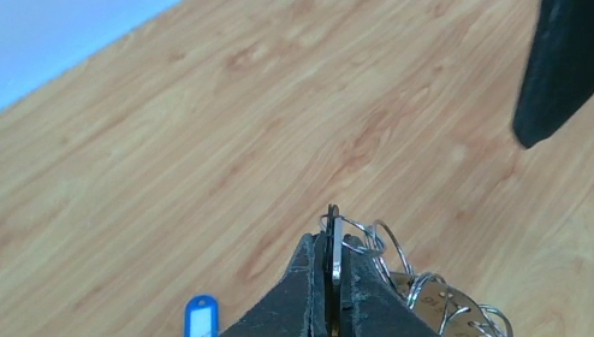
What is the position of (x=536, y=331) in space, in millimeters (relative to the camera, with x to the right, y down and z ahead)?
(157, 107, 324)

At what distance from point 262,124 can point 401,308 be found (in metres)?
0.411

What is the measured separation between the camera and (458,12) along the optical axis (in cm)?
58.0

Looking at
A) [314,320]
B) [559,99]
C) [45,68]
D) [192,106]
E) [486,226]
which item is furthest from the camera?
[45,68]

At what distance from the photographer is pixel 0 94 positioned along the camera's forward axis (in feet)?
1.891

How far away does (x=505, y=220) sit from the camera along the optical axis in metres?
0.385

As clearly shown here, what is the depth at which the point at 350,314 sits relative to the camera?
8.9 centimetres

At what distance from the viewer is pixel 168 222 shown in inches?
16.86

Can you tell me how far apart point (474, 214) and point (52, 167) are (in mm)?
374

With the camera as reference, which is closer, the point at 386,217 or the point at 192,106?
the point at 386,217

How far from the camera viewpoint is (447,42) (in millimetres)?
545

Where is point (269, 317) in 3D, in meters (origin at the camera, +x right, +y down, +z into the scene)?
(-0.004, 0.025, 0.087)

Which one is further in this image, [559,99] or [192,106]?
[192,106]

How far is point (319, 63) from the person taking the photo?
547mm

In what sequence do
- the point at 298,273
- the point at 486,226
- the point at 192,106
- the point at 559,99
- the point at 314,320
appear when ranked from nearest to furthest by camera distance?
the point at 314,320, the point at 298,273, the point at 559,99, the point at 486,226, the point at 192,106

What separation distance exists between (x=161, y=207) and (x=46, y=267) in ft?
0.317

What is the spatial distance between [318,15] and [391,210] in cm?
29.6

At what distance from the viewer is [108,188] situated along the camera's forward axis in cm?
46.3

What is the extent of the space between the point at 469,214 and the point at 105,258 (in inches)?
11.21

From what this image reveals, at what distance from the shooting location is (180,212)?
17.06 inches

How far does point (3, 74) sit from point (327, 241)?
55.2 cm

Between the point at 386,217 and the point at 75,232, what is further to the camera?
the point at 75,232

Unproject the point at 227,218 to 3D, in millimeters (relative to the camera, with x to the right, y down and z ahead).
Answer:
(-55, 41, 423)
